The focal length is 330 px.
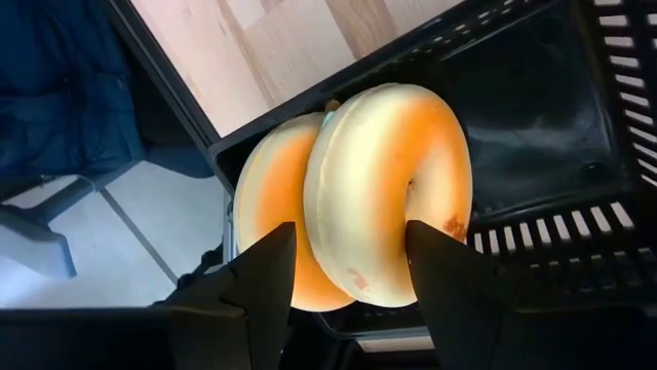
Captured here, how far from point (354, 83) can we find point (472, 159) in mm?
76

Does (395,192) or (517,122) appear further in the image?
(517,122)

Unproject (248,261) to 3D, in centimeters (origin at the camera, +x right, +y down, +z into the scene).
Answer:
(-1.8, 1.8, 7.6)

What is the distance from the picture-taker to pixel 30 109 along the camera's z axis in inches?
19.16

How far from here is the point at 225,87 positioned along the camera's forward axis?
197 millimetres

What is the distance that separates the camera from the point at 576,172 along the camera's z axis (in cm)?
14.5

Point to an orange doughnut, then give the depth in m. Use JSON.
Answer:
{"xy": [395, 195], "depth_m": 0.108}

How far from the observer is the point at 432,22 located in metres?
0.105

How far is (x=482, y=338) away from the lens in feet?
0.216

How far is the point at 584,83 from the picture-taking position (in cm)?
12.8

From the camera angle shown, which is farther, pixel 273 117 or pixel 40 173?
pixel 40 173

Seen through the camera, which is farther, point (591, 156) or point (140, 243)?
point (140, 243)

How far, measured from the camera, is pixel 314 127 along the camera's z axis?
0.130 m

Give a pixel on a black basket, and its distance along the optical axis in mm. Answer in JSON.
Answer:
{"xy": [533, 154], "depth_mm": 150}

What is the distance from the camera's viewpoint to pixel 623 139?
0.419 ft

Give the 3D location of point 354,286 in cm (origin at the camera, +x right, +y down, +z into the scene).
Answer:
(0.9, 3.3, 10.9)

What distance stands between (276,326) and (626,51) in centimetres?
13.5

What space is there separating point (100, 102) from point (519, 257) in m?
0.577

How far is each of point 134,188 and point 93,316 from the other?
1850 mm
